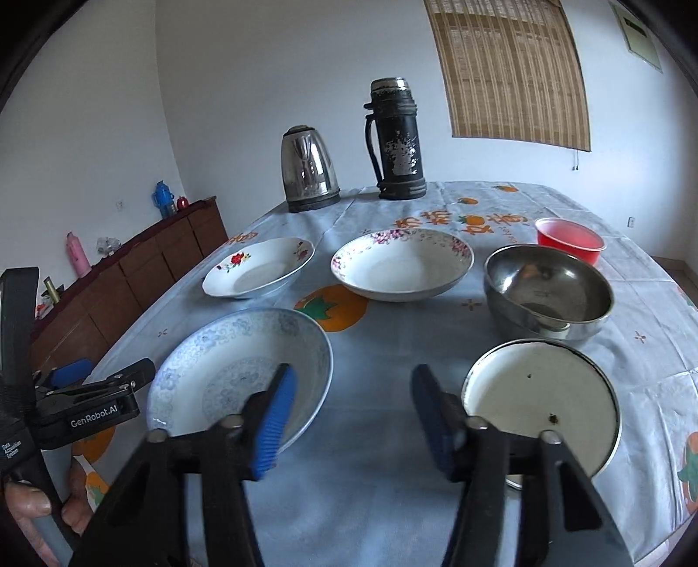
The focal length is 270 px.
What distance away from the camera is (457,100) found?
1383 mm

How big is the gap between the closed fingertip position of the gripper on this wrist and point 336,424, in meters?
0.08

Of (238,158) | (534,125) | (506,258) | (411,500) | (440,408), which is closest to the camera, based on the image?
(440,408)

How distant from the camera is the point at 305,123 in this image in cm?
169.7

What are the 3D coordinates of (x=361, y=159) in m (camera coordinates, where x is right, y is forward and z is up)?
(0.075, 1.788, 1.039)

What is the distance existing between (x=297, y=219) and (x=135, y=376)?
565 millimetres

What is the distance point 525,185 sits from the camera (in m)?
0.70

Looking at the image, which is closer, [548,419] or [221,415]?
[548,419]

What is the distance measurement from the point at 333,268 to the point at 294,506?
25.1 centimetres

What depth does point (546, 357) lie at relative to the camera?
0.15 meters

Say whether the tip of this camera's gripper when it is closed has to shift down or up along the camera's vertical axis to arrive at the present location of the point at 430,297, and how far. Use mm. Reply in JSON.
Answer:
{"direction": "up", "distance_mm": 39}

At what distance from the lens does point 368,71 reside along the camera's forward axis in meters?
1.36

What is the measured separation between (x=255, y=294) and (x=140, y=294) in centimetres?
188.0

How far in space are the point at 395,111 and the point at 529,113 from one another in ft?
5.38

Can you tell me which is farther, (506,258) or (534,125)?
(534,125)

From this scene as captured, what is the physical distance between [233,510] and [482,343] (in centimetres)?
22.7

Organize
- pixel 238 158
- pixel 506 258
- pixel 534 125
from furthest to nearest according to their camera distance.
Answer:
pixel 238 158 > pixel 534 125 > pixel 506 258

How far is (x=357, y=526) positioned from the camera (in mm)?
115

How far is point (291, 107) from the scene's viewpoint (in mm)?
1631

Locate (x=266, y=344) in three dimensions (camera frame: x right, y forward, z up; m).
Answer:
(-0.085, 0.257, -0.045)

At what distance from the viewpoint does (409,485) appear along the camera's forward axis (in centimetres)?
13.3

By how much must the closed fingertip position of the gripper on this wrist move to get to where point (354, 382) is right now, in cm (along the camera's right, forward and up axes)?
(0.1, 8.2, -3.0)

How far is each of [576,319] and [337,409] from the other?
212 mm

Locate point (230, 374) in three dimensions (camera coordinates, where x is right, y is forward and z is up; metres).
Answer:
(-0.116, 0.232, -0.072)

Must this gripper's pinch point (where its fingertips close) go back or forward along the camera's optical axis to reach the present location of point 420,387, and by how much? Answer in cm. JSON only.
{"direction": "back", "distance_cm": 3.0}

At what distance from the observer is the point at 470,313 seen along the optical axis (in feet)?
0.83
